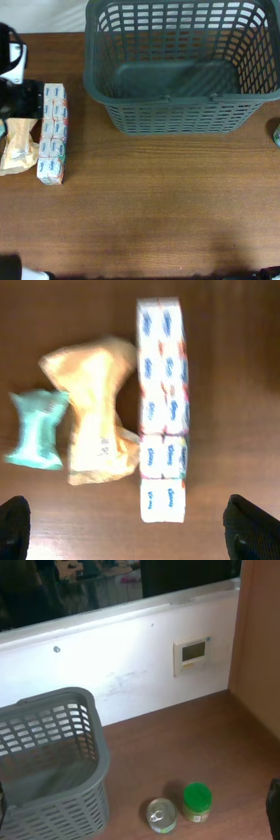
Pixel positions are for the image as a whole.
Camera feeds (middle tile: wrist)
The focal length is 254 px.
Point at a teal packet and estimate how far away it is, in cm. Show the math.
Position in the image: (39, 428)
Endpoints: (35, 468), (39, 390)
Apparent size = √((39 − 35)² + (468 − 390)²) = 78 px
Actual size ≈ 12.2 cm
Depth = focal length × actual size ÷ apparent size = 254 × 12.2 ÷ 78 = 39.7 cm
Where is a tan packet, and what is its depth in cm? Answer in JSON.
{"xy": [95, 412], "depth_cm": 37.3}
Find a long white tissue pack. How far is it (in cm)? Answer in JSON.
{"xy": [161, 408], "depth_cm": 32.3}
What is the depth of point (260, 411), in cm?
36.9
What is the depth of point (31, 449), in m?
0.376
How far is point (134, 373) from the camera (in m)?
0.395
